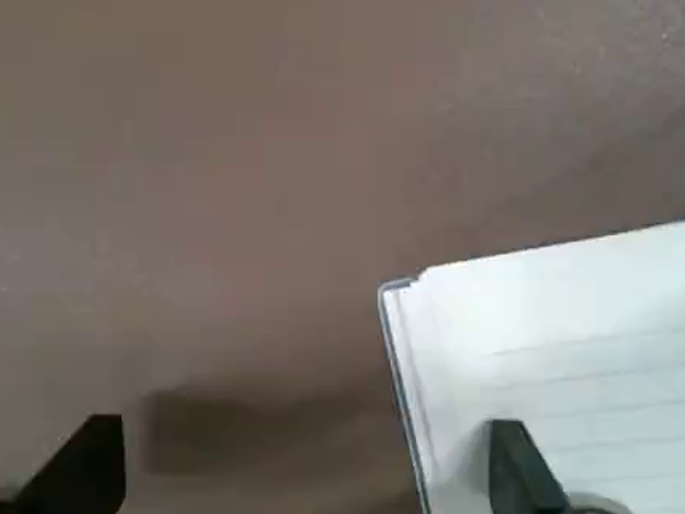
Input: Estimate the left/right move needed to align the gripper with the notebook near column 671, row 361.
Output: Approximately 83 millimeters right.
